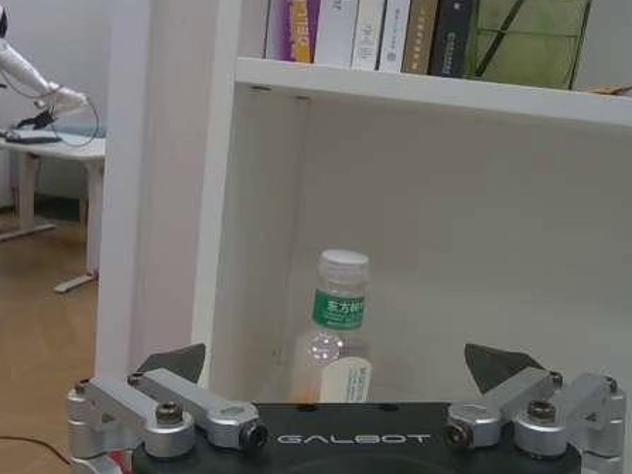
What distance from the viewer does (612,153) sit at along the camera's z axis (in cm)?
57.6

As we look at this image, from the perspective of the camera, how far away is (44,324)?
239.8cm

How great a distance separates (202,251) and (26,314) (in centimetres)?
240.0

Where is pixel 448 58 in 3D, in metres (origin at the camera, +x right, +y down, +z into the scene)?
(0.100, -0.135, 0.419)

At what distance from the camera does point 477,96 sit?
370 millimetres

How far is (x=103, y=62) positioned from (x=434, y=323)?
4657 millimetres

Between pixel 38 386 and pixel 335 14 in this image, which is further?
pixel 38 386

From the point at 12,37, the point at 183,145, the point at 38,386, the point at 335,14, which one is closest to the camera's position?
the point at 335,14

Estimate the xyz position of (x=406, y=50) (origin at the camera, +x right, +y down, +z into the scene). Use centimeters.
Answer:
(6.9, -14.3, 42.3)

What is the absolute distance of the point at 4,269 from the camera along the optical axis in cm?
296.8

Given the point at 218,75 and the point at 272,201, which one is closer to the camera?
the point at 218,75

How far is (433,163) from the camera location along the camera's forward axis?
61.5 centimetres

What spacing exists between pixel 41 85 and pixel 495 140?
252.0 centimetres

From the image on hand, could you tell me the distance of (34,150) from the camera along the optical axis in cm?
271.0

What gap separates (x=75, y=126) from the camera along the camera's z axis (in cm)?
293.4

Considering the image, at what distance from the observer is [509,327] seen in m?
0.63

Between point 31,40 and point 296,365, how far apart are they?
4318 mm

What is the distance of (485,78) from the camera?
1.564 feet

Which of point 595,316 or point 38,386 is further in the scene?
point 38,386

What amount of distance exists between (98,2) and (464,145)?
15.591 ft

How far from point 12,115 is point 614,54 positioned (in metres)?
4.06

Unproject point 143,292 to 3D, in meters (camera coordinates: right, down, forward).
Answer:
(-0.228, 0.073, 0.732)

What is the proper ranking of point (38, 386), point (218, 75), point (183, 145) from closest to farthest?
1. point (218, 75)
2. point (183, 145)
3. point (38, 386)
